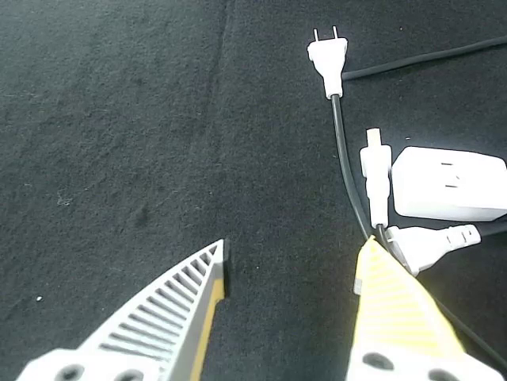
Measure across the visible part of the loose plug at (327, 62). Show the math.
Actual size ≈ 2.1 cm
Edges: (311, 61), (344, 64)
Size in the image = √((344 - 311)² + (64 - 61)²) = 33 px
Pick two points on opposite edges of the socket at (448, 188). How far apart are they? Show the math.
Actual size ≈ 3.4 cm
Edges: (446, 220), (452, 150)
Size in the image = √((452 - 446)² + (220 - 150)²) = 70 px
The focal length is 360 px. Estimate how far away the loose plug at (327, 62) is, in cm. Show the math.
Distance from the camera = focal length · actual size / size in the image = 360 · 2.1 / 33 = 22.9 cm
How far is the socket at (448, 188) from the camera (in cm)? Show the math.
Distance from the camera = focal length · actual size / size in the image = 360 · 3.4 / 70 = 17.5 cm
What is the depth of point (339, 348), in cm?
15.7
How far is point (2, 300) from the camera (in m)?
0.188
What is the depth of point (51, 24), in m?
0.302
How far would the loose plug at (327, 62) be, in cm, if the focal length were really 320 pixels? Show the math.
Distance from the camera = focal length · actual size / size in the image = 320 · 2.1 / 33 = 20.4 cm
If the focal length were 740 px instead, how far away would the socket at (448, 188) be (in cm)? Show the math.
Distance from the camera = focal length · actual size / size in the image = 740 · 3.4 / 70 = 35.9 cm
